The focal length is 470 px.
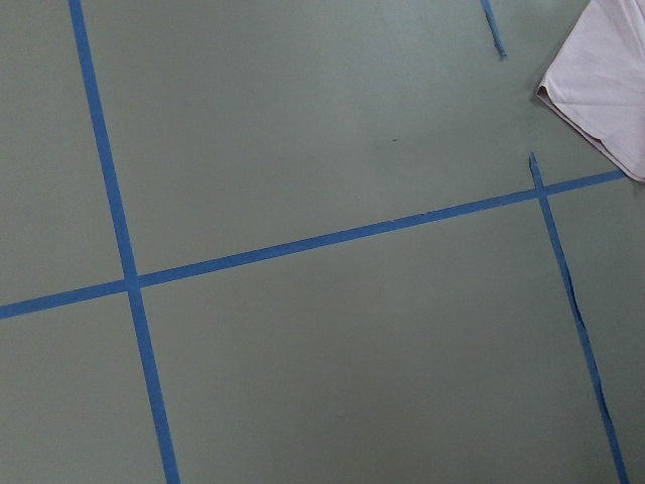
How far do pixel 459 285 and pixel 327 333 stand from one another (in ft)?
0.449

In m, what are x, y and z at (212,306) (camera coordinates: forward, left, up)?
(0.397, 0.094, -0.052)

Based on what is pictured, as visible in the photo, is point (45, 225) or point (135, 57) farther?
point (135, 57)

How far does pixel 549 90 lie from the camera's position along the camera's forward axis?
19.62 inches

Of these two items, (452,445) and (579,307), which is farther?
(579,307)

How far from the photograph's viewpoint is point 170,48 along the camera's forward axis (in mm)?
419

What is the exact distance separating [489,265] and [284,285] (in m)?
0.203

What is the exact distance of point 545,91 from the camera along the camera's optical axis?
50.3cm

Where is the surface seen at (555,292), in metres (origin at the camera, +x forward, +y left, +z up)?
(0.472, -0.234, -0.049)

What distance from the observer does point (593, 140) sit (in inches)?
19.96

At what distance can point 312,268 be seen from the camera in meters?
0.420

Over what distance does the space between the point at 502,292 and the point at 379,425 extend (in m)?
0.174

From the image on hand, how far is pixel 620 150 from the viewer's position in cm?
51.2

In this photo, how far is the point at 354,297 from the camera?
1.393 ft

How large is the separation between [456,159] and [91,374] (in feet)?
1.245

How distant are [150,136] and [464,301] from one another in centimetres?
32.3

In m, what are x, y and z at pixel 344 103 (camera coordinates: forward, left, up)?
(0.449, -0.020, 0.135)

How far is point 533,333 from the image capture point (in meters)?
0.460

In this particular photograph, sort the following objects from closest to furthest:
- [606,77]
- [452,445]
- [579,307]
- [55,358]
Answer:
[55,358], [452,445], [579,307], [606,77]

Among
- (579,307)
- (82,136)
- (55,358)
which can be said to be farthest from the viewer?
(579,307)

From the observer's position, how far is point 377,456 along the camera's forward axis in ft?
1.345

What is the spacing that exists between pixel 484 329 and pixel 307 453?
0.199m

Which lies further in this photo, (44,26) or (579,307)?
(579,307)
